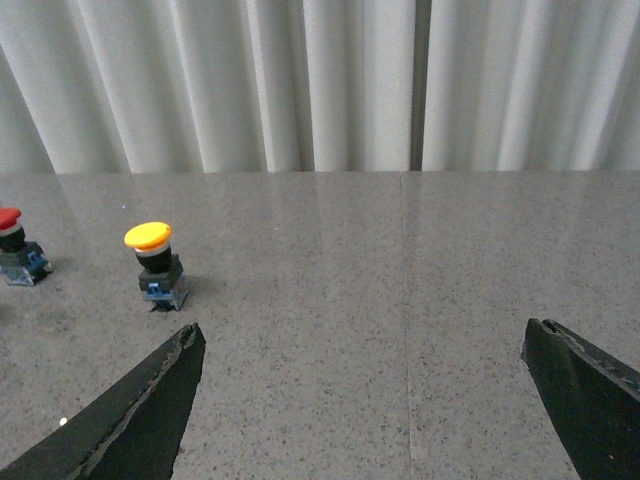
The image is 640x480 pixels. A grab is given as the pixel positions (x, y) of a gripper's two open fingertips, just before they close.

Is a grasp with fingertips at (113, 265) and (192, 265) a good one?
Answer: Yes

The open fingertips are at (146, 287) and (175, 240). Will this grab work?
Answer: Yes

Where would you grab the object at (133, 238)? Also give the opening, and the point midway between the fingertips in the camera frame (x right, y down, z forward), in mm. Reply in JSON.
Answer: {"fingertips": [[124, 262], [187, 260]], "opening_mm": 57, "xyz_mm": [-146, 15, 353]}

